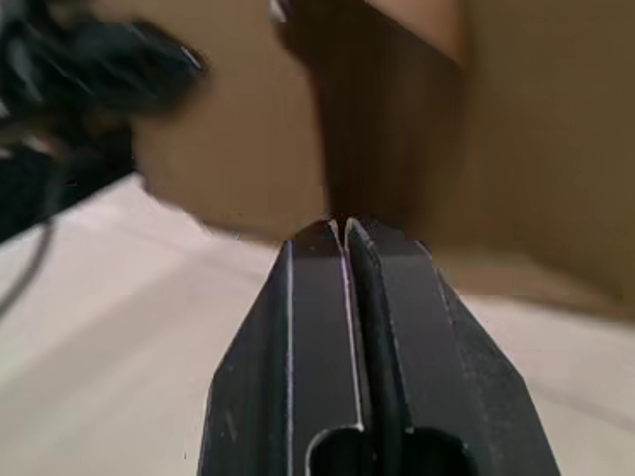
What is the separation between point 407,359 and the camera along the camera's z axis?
66 mm

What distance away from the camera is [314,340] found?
0.07 m

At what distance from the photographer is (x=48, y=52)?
203 mm

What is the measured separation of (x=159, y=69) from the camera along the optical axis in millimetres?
167

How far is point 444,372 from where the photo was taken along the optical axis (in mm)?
66

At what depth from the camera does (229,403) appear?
0.07 metres

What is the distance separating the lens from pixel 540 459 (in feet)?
0.20

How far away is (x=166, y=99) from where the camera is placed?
17.4cm
